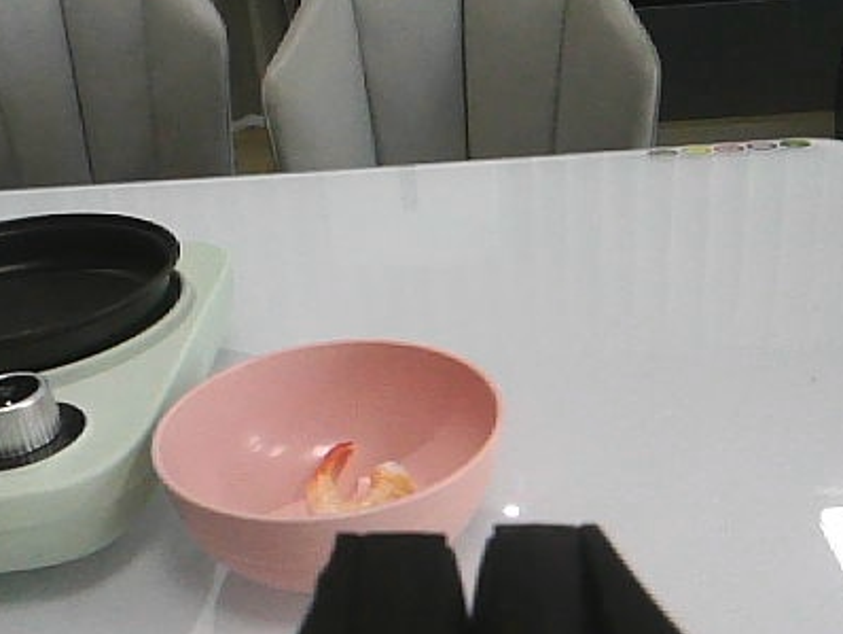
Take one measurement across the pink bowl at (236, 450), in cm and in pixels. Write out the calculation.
Actual size ≈ 12.8 cm
Opposite edges: (178, 512), (496, 395)
Apparent size = sqrt((496 - 178)^2 + (512 - 395)^2) = 339 px
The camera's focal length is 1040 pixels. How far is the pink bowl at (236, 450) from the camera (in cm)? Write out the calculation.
Depth = focal length * actual size / apparent size = 1040 * 12.8 / 339 = 39.3 cm
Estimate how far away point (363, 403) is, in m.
0.455
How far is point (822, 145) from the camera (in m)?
0.867
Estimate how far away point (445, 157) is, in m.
1.349
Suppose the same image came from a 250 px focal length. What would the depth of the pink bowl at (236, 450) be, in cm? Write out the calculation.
Depth = focal length * actual size / apparent size = 250 * 12.8 / 339 = 9.4 cm
